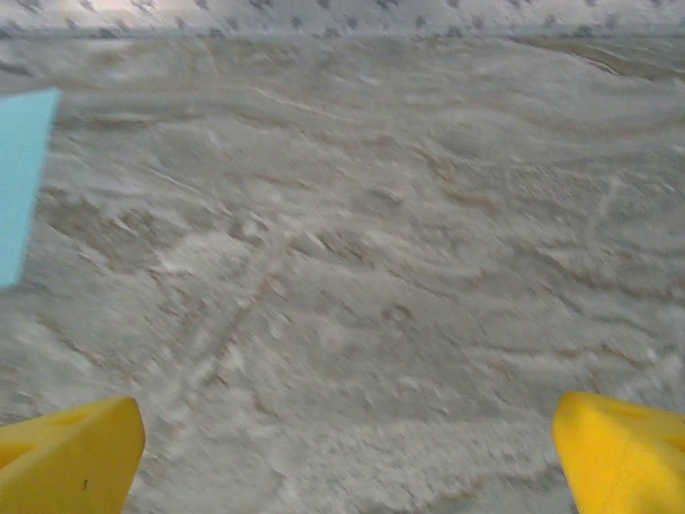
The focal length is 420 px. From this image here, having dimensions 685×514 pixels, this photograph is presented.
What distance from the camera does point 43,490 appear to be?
0.07 metres

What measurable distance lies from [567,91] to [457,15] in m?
0.13

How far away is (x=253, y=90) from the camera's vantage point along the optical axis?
0.33 m

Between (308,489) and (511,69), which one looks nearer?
(308,489)

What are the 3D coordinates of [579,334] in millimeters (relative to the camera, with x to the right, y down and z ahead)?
(119, 39, 210)

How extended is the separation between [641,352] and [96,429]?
0.23 metres

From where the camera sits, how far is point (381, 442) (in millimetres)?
188

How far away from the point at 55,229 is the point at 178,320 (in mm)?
116

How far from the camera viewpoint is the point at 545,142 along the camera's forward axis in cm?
28.5

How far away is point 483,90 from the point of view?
319mm

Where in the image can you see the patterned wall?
(320, 12)

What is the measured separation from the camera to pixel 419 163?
28.0cm

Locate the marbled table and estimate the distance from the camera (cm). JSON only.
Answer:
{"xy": [385, 257], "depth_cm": 24.1}

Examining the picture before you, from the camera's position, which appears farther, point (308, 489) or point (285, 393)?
point (285, 393)

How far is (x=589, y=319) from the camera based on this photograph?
0.21 metres

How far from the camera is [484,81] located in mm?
325

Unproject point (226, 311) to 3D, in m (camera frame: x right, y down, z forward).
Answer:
(-0.064, 0.029, 0.228)

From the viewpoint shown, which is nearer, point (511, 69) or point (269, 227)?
point (269, 227)

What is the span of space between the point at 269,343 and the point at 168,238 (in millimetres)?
98
